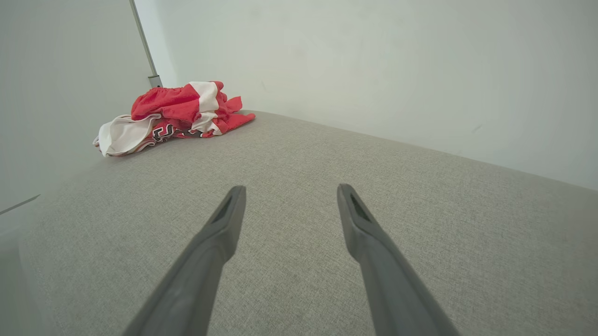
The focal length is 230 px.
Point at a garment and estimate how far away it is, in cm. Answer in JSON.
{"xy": [189, 111], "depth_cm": 39.3}
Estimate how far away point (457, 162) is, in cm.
32.2
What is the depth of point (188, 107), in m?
0.394
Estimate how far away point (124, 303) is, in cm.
19.6
